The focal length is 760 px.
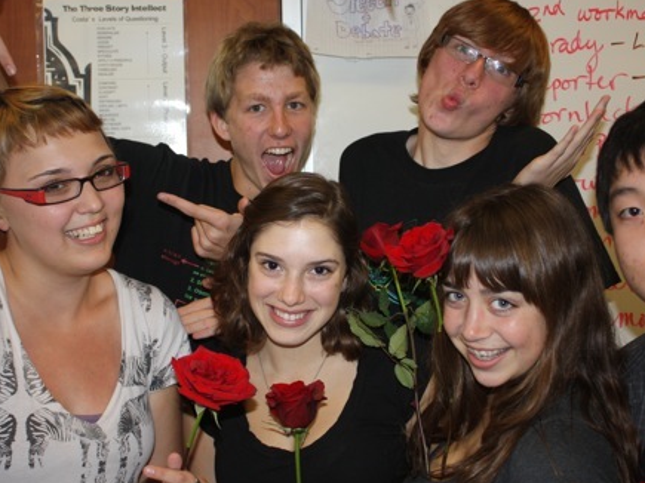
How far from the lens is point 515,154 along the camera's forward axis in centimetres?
215

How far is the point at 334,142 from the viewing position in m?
2.88

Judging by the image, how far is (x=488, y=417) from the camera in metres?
1.58

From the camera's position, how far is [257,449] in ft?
5.74

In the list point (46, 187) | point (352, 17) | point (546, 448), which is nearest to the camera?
point (546, 448)

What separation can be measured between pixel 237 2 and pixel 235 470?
1.83 metres

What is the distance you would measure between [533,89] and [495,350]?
1.01m

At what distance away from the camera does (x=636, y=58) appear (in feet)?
9.44

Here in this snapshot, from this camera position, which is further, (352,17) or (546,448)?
(352,17)

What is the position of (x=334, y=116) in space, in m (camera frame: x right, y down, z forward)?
(0.05, -0.48, 2.87)

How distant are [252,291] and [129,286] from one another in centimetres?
30

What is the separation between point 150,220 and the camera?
2.27 metres

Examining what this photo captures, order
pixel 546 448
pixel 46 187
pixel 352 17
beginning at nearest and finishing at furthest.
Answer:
pixel 546 448 < pixel 46 187 < pixel 352 17

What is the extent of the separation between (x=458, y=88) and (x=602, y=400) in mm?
1040

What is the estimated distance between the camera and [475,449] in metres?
1.51

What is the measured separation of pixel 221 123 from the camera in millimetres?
2357

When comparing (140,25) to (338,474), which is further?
(140,25)

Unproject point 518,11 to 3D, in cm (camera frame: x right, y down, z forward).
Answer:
(57, -67, 220)

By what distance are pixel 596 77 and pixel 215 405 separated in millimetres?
2196

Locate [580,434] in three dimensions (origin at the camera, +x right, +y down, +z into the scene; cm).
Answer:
(46, 34, 134)

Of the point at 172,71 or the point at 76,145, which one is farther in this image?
the point at 172,71

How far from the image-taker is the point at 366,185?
230 cm

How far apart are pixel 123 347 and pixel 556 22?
206cm
